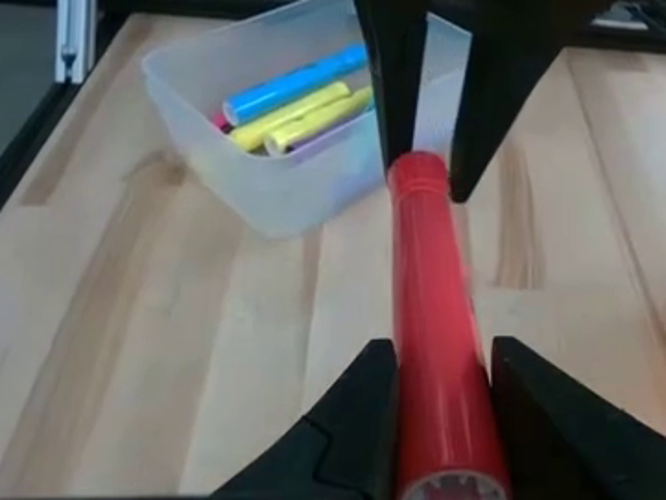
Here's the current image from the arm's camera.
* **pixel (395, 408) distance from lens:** 3 inches
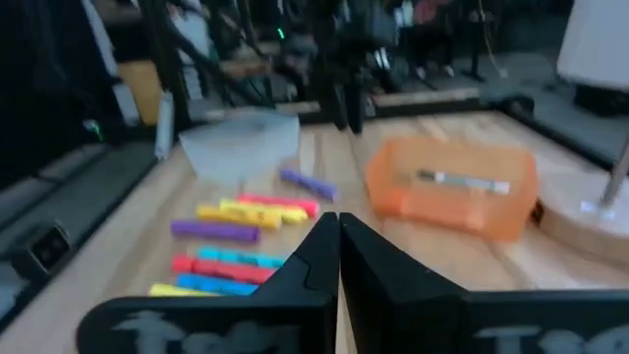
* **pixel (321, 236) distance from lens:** 3 inches
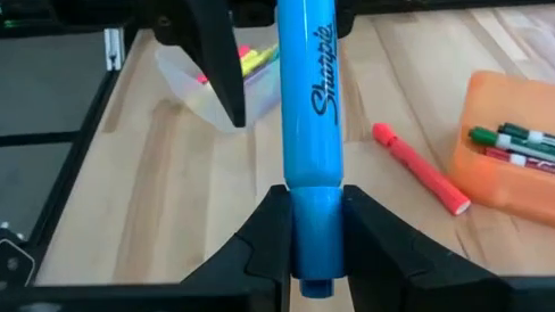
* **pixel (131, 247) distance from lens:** 13 inches
